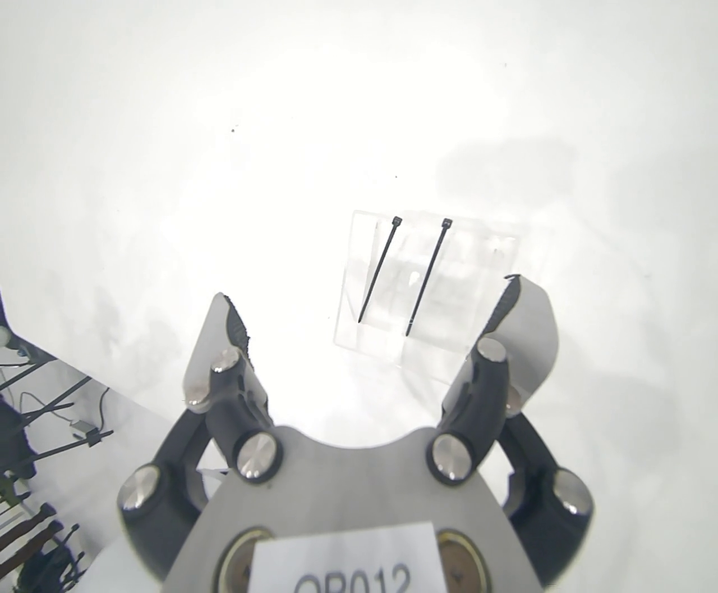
Point 500,469 appears at a camera distance of 7.5in.
Point 623,391 lies at a distance from point 263,185 of about 11.7in.
The distance separating point 546,400 and point 254,46 is roughly 13.3in.
The image puts point 263,185 at a depth of 8.6in.
Along the camera's viewing axis, point 254,46 is 7.7in out.
The distance from the camera to point 546,400 is 6.7in.
